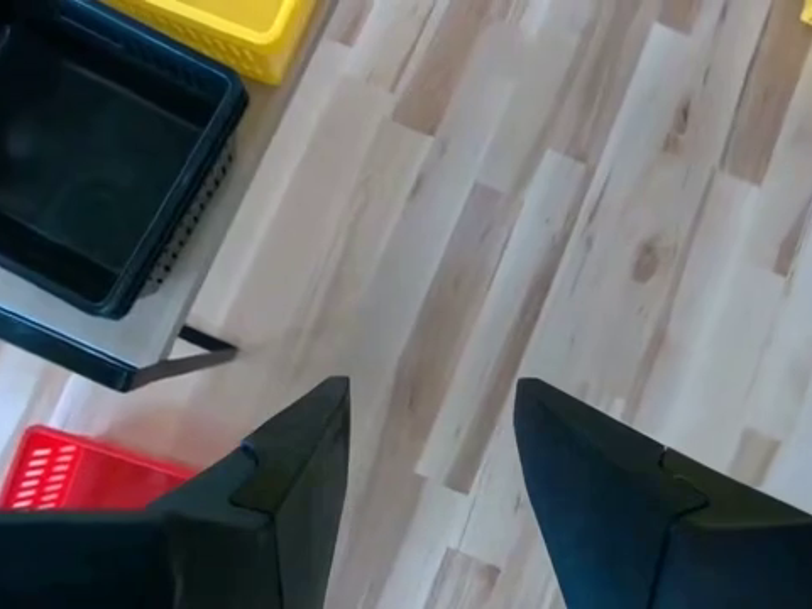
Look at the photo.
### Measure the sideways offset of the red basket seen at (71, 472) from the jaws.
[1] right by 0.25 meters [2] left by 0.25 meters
2

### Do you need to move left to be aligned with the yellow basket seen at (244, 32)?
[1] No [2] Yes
2

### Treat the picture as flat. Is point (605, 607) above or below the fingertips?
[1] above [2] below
2

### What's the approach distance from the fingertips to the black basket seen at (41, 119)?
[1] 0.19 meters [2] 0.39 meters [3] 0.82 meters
1

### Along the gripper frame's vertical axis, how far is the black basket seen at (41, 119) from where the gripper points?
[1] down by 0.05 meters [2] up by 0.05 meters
2

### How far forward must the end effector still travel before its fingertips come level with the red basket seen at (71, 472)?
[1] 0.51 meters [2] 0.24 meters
2

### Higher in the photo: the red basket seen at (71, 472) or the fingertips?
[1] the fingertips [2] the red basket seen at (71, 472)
1

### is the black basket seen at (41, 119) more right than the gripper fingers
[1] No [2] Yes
1

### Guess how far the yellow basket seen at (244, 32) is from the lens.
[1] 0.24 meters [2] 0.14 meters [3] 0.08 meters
1

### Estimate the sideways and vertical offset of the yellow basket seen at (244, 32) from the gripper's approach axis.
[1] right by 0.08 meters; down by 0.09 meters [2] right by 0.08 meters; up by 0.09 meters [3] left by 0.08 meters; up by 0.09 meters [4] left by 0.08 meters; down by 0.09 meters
3

